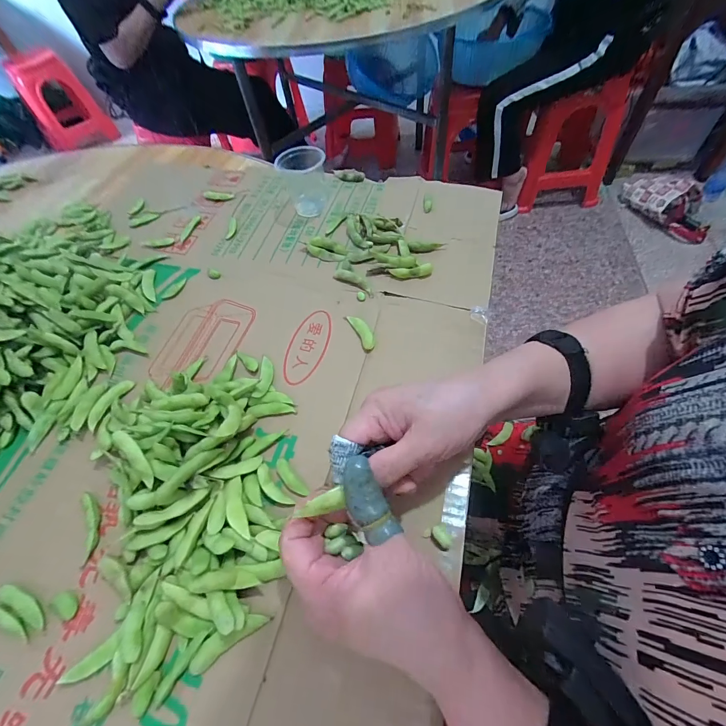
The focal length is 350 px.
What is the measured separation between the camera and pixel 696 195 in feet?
4.24

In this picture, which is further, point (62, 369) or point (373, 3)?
point (373, 3)

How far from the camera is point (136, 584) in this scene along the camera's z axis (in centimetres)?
26.1

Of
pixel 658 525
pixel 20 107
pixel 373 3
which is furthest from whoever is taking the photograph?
pixel 20 107

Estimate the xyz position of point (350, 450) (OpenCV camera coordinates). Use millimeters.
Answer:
(-9, 59, 238)

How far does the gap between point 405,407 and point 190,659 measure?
0.22 m

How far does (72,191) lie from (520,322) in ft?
4.03

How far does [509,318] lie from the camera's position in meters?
1.24

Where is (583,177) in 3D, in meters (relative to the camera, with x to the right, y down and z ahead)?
(0.898, -0.754, 1.431)

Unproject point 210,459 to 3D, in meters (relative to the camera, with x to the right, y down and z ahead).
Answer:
(-0.123, 0.078, 0.284)

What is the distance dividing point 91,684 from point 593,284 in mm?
1535

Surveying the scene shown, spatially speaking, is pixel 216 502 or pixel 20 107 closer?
pixel 216 502

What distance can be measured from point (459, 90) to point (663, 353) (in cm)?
131.4

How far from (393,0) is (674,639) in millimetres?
1345

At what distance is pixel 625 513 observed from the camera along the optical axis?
0.838 ft

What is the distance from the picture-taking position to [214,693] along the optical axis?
0.23 m

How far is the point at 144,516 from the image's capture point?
0.26 meters

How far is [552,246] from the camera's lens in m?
1.39

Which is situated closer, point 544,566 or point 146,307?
point 544,566

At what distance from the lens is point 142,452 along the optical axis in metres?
0.28

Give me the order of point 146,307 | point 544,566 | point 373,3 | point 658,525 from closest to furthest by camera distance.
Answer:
point 658,525 < point 544,566 < point 146,307 < point 373,3

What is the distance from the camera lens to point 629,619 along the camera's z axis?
21.5 centimetres

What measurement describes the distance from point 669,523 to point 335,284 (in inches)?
13.86
